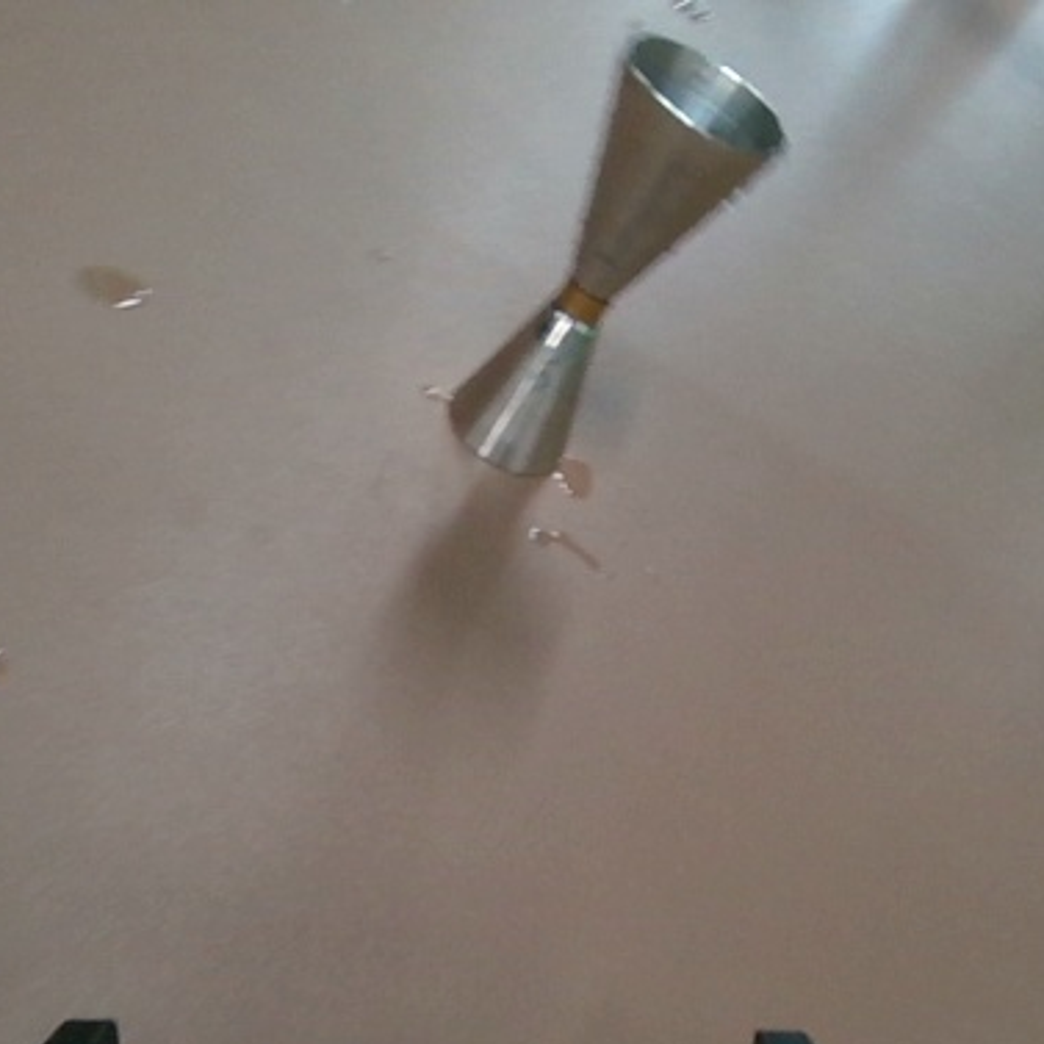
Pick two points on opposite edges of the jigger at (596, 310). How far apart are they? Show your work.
Actual span ~ 12.4 cm
Edge pixels: (515, 472), (720, 67)
Span in the image = sqrt((720 - 515)**2 + (472 - 67)**2) = 454 px
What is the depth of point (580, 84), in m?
0.544
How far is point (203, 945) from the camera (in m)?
0.207
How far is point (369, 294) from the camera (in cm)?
35.7
